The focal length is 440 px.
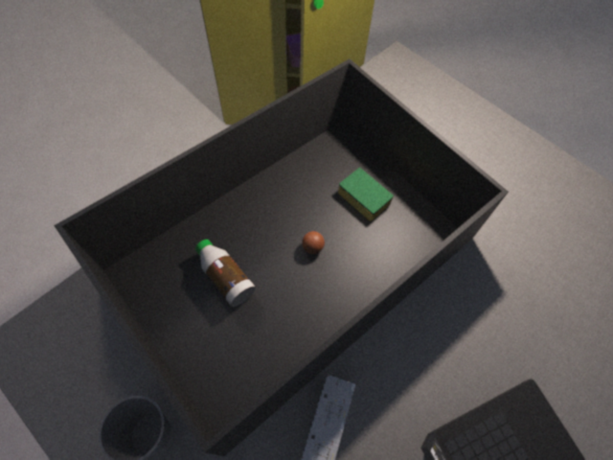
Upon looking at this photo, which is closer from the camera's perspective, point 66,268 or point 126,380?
point 126,380

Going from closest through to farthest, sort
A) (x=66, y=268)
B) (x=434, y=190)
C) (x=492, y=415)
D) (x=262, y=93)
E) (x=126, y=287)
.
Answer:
(x=492, y=415), (x=126, y=287), (x=434, y=190), (x=66, y=268), (x=262, y=93)

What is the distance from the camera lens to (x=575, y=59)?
6.740 ft

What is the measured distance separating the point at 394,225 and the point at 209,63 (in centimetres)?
143.0

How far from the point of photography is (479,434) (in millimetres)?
695

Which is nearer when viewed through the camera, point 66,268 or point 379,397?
point 379,397

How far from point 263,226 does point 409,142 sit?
329 millimetres

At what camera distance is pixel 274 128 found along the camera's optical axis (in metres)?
0.86

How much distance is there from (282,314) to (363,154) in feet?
1.31

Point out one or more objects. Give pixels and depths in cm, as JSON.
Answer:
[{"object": "ball", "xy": [313, 242], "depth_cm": 81.7}, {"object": "bottle", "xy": [224, 273], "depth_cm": 77.2}, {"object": "sponge", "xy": [365, 194], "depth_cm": 87.9}]

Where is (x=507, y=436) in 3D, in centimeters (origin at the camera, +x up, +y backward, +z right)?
(-33.0, -69.4, 32.1)

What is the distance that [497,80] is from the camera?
1.97m

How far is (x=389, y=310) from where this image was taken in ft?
2.60

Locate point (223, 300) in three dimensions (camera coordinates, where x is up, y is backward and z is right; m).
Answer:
(-0.126, -0.803, -0.148)

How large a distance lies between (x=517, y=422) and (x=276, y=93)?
1.31 meters

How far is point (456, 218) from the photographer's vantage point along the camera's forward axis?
87.2 centimetres

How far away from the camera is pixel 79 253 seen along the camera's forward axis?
0.66 m

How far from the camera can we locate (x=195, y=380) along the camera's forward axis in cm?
73.6
